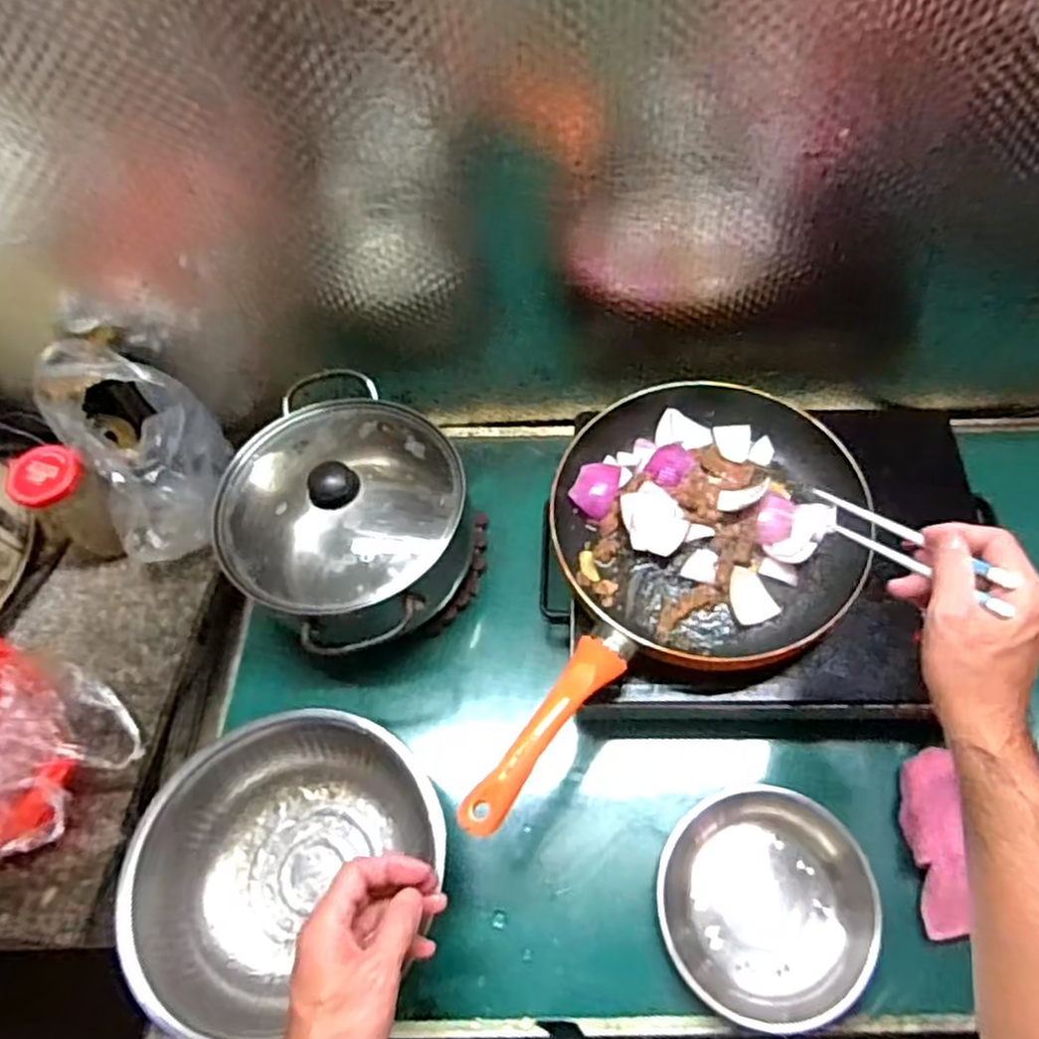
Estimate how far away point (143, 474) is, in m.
0.685
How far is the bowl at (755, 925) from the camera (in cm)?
58.2
